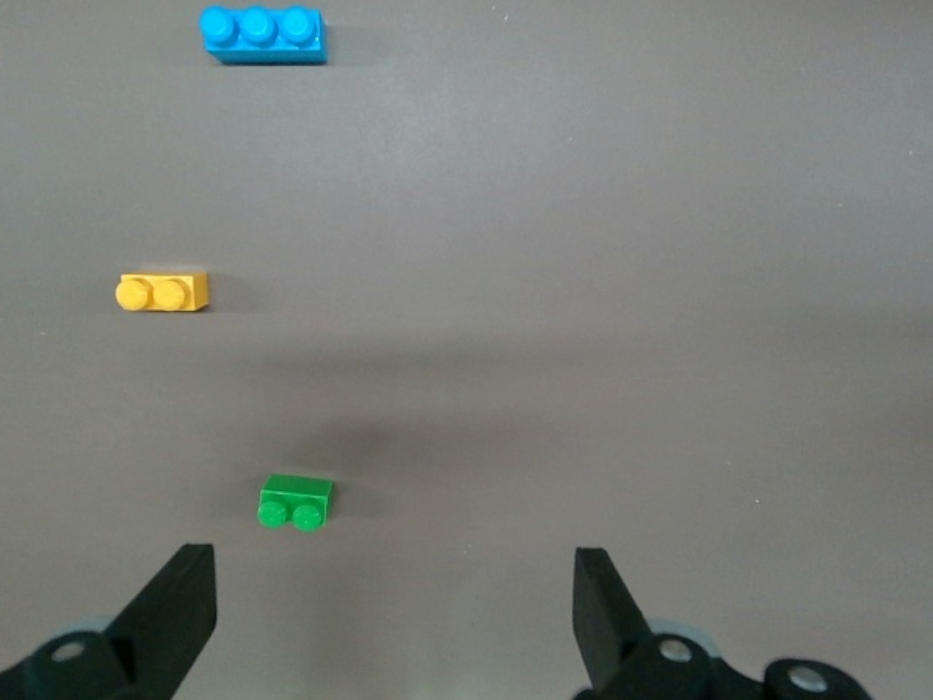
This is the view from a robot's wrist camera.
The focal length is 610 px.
<question>Looking at this wrist-camera photo, should the end effector go up or down to be pointed right at the yellow block at (166, 294)?</question>
<answer>up</answer>
<question>Determine whether the green two-stud brick at (294, 499) is within 180 mm of the end-effector fingertips. (Y/N)</question>
<answer>N</answer>
<question>For a straight-on approach to the blue three-stud brick at (261, 33), what lateral and vertical repositioning does the gripper need first? Report lengths in mm.</question>
<answer>left by 129 mm / up by 268 mm</answer>
